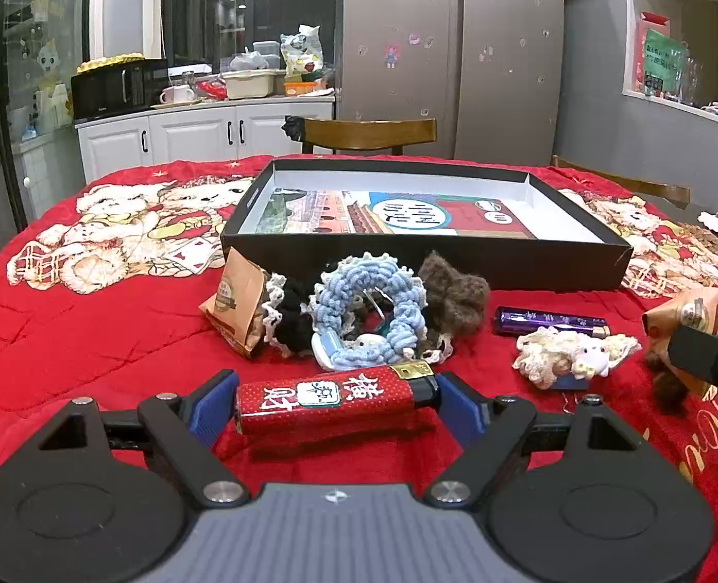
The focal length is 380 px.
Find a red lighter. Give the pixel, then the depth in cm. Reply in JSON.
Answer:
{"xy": [327, 399], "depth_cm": 13.6}

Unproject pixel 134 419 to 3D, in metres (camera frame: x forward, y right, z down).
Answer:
(0.087, -0.060, 0.035)

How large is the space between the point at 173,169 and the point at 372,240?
1.494 feet

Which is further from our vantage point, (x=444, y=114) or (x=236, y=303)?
(x=444, y=114)

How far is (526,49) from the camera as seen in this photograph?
1230mm

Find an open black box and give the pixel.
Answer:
(356, 245)

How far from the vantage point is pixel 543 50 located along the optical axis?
1235mm

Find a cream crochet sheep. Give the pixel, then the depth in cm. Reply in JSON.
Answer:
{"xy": [575, 355], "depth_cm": 16.8}

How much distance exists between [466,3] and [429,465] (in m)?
1.573

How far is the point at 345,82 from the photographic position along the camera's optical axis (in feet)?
4.208

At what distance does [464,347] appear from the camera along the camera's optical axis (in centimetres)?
22.0

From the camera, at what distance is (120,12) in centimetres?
150.6

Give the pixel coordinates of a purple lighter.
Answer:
(549, 321)

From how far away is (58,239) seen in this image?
32.3 cm

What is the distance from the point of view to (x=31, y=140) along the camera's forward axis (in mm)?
1327

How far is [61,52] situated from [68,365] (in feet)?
7.446

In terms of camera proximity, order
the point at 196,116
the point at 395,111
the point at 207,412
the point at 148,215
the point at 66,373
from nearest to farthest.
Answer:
the point at 207,412, the point at 66,373, the point at 148,215, the point at 395,111, the point at 196,116

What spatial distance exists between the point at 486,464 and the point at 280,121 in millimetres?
1846

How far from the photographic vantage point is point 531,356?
0.191 metres

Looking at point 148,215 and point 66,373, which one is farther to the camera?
point 148,215

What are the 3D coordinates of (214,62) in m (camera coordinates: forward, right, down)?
(1.847, -0.826, -1.338)

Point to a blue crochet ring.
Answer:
[369, 313]
